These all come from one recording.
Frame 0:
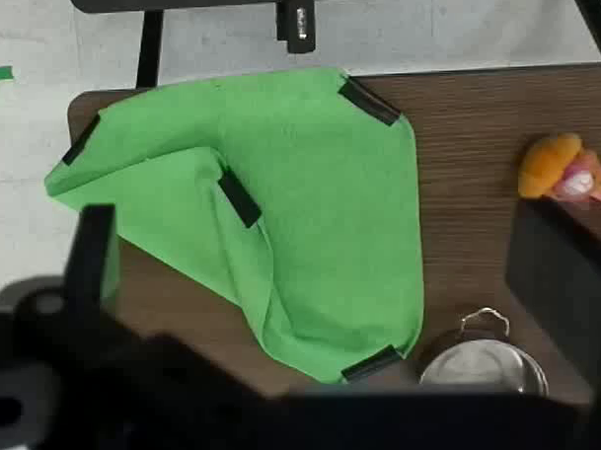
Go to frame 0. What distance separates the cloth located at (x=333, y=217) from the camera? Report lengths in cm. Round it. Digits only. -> 57
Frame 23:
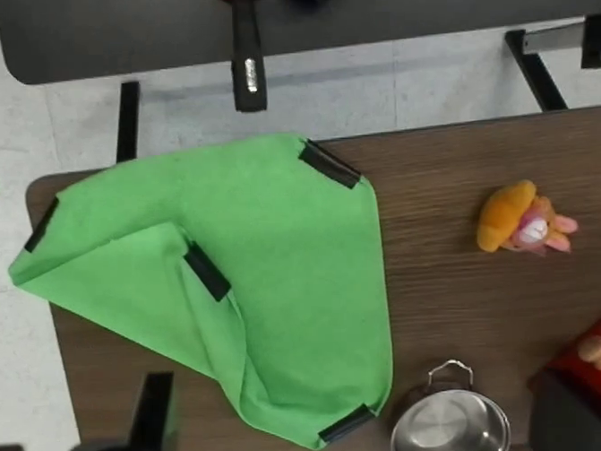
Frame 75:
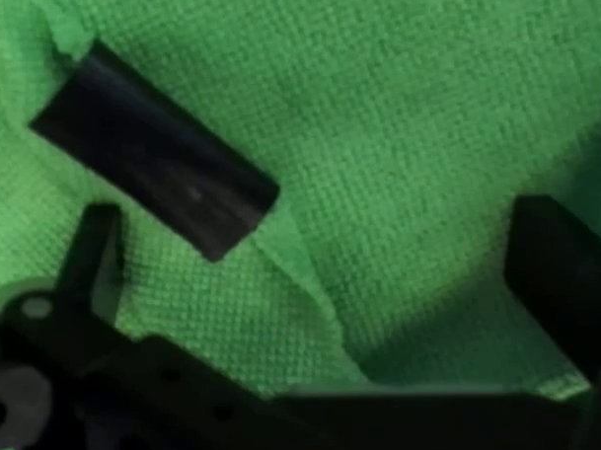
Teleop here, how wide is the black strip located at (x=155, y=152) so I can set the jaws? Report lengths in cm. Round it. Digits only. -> 2
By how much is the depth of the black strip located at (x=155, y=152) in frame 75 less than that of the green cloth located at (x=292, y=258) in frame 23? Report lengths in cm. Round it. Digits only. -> 37
